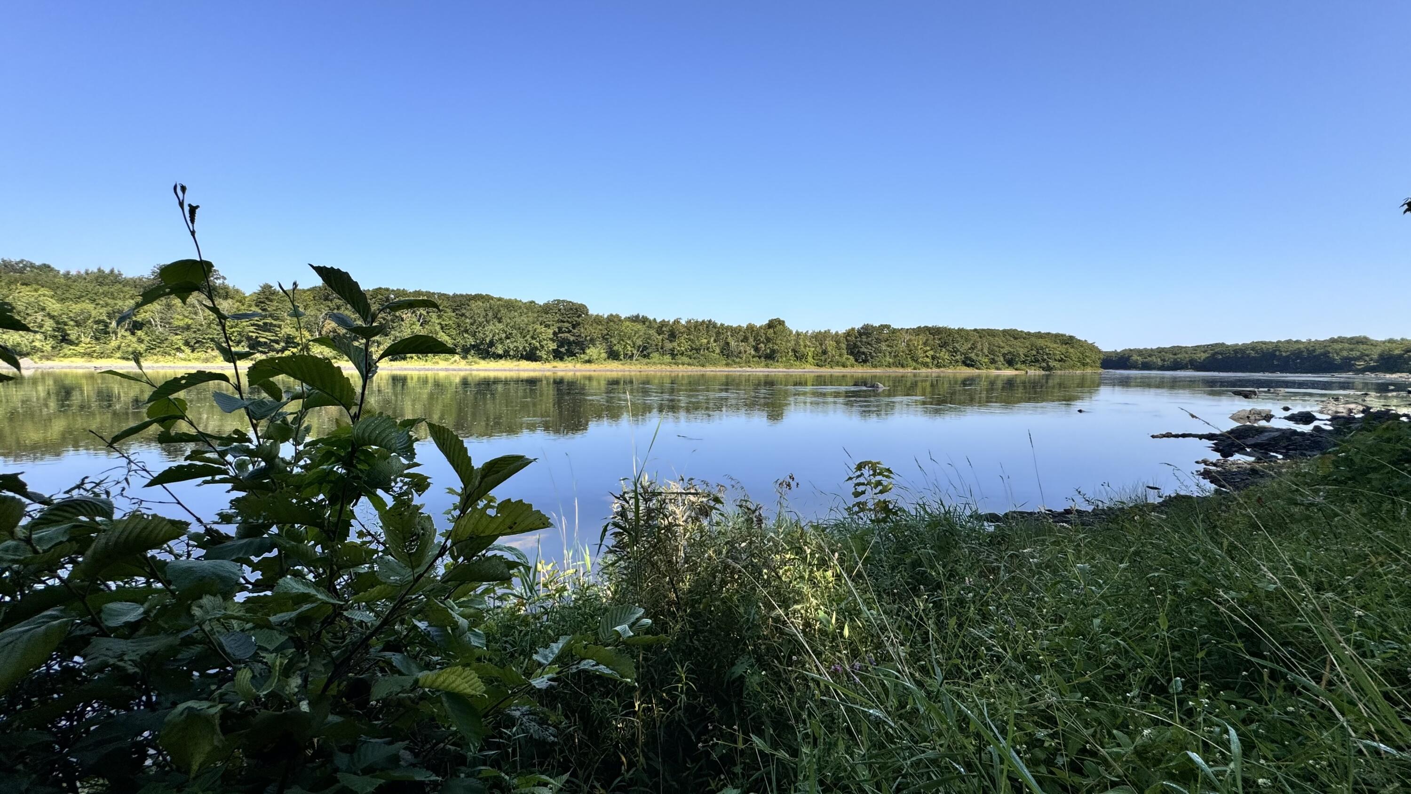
In this photo, does the serrated green leaf at column 129, row 540 lie less than 200 mm from the point the shot was taken from? (yes/no)
No.
From the camera's point of view, is the spot at column 175, row 607 more than 300 mm away? (yes/no)
Yes.
Find the distance between the spot at column 178, row 665 and the camera.
Approx. 570 mm.
camera to the spot at column 677, row 639 distance pls
Approx. 803 mm.
Camera distance of the spot at column 709, row 662?
Approx. 799 mm.
how far away is the serrated green leaf at column 129, row 540 from the spot at column 178, row 665
Approx. 110 mm.
